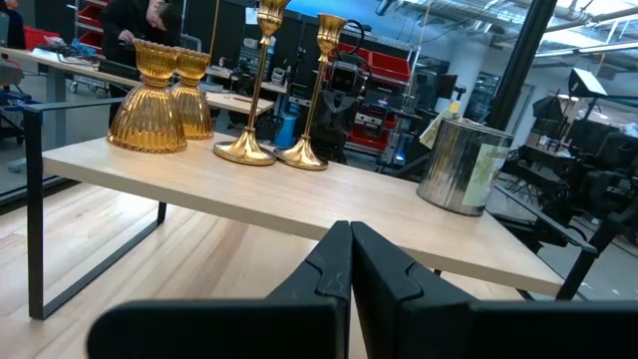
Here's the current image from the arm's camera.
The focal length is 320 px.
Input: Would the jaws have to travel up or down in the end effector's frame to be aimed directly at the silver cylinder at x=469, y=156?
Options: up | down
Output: down
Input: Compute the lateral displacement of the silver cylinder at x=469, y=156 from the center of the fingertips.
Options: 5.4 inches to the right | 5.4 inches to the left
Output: 5.4 inches to the right
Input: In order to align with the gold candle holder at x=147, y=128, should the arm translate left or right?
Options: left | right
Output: left
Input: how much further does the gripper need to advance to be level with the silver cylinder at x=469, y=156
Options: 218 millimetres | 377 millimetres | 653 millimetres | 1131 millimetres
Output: 218 millimetres
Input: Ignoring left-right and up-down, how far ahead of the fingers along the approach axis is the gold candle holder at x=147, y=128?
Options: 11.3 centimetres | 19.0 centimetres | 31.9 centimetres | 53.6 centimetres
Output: 19.0 centimetres
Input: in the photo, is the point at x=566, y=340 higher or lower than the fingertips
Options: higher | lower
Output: lower
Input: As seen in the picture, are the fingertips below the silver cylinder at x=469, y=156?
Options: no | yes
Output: yes
